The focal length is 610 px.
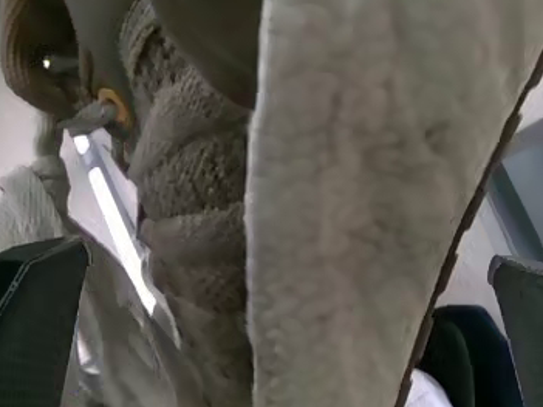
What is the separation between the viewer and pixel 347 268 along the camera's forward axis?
89mm

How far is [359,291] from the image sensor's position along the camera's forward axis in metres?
0.091

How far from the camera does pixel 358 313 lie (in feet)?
0.301

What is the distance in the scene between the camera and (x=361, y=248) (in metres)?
0.089

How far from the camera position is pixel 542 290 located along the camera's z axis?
9.1 centimetres

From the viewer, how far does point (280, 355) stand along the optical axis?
9.0cm

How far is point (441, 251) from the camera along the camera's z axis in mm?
95

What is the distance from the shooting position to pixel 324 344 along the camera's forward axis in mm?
90
